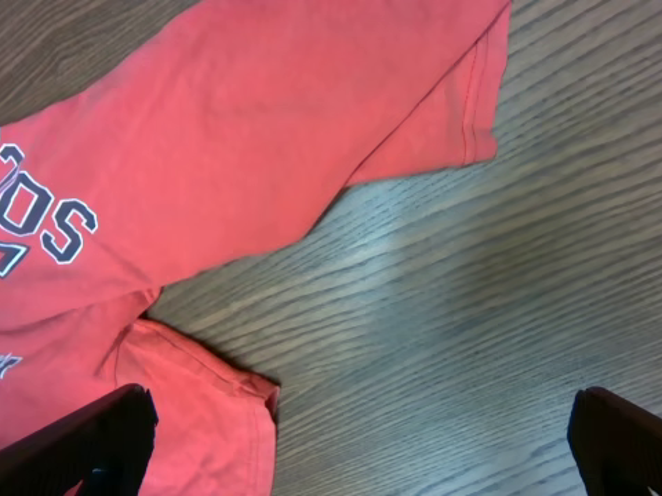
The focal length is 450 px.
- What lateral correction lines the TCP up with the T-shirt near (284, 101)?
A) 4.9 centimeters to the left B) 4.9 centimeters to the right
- A)
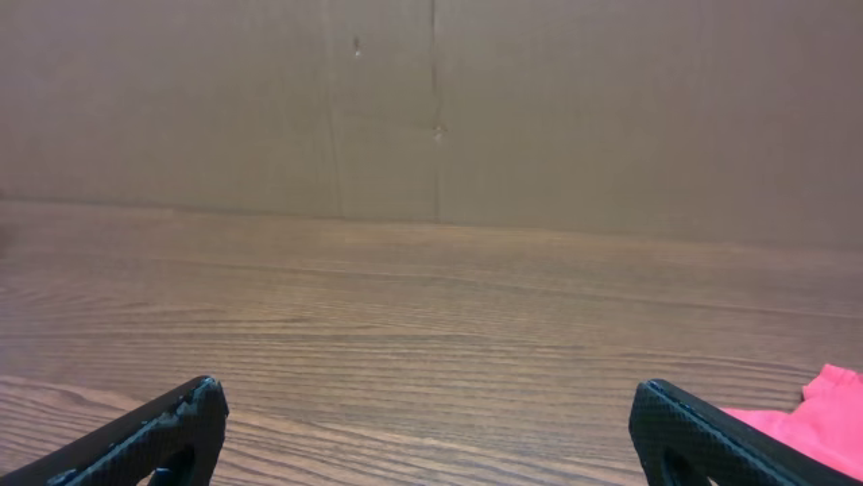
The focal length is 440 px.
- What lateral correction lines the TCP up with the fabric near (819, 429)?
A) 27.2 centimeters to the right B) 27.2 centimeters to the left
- A)
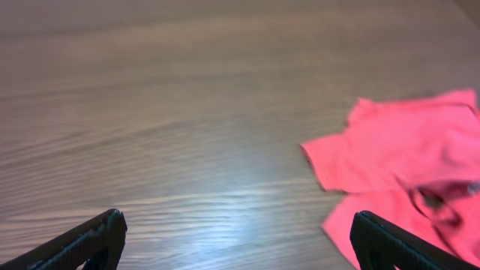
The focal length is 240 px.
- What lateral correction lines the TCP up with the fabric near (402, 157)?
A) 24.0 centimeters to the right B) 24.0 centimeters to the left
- A)
